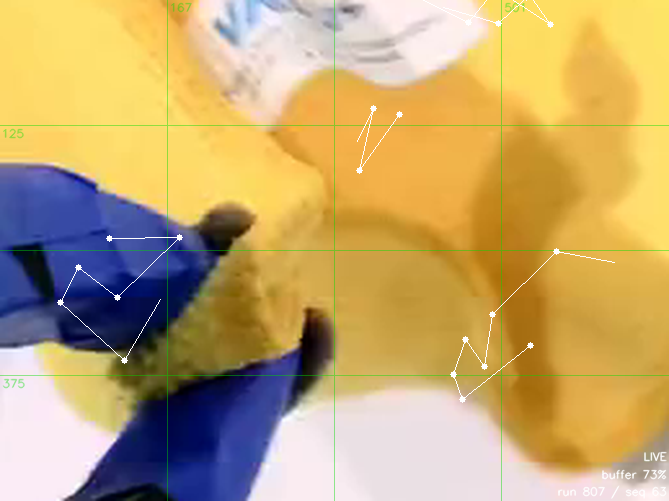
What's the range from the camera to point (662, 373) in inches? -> 6.9 in
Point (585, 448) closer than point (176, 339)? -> no
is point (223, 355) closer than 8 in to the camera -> yes
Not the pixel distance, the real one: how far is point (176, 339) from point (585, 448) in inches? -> 3.6 in
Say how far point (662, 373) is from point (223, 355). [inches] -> 3.2 in
